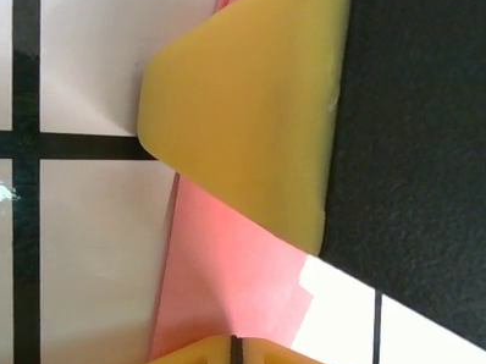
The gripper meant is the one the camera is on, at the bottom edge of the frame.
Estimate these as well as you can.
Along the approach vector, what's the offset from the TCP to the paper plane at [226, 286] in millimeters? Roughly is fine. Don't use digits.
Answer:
nine millimetres
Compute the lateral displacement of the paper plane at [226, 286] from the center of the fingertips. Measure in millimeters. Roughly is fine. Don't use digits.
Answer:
left by two millimetres
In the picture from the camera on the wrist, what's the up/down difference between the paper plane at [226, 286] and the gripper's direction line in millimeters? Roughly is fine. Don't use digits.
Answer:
up by eleven millimetres
